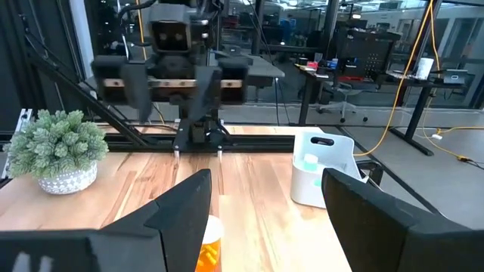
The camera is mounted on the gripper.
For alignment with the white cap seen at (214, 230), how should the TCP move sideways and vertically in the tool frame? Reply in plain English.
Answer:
55 millimetres to the left and 173 millimetres down in the gripper's frame.
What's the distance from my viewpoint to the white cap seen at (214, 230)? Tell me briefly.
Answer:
323 millimetres from the camera.
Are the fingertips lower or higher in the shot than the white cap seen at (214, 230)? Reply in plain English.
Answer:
In the shot, the fingertips appear higher than the white cap seen at (214, 230).
